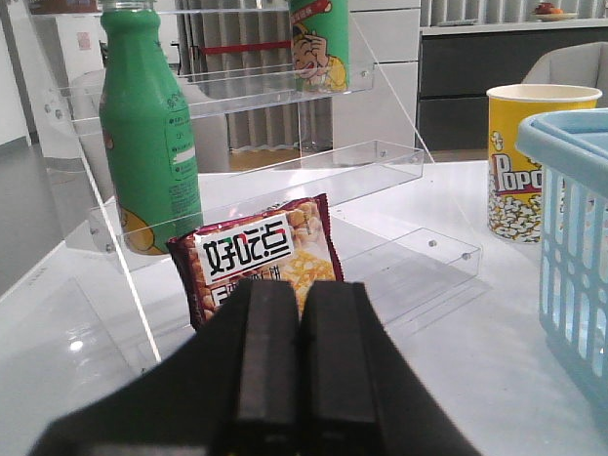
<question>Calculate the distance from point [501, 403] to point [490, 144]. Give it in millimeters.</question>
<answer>335</answer>
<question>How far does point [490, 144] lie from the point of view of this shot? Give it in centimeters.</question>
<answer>58.4</answer>
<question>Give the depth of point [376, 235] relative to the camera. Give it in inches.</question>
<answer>24.8</answer>
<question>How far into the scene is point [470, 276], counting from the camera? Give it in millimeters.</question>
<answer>522</answer>
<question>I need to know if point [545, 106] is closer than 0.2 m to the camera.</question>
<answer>no</answer>
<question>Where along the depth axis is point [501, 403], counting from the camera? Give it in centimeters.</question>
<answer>35.5</answer>
